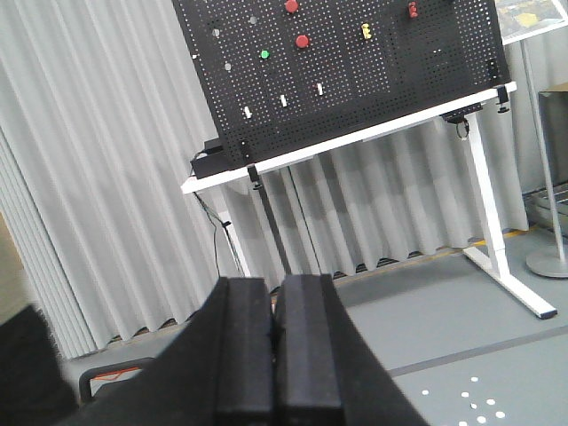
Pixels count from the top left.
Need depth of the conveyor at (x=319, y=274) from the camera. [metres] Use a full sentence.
I'd need a view that shows the conveyor, and this one doesn't.
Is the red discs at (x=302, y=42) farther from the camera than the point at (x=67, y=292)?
No
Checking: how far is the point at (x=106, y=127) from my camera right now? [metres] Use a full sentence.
The distance between the lens and the point at (x=106, y=127) is 2.12 m.
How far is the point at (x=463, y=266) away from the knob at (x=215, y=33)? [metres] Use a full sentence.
The estimated distance from the knob at (x=215, y=33) to the point at (x=463, y=266) is 1.54 m.
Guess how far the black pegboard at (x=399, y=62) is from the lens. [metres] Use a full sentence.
The depth of the black pegboard at (x=399, y=62) is 1.43 m.
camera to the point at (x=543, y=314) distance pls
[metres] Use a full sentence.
The point at (x=543, y=314) has a depth from the camera of 1.54 m.
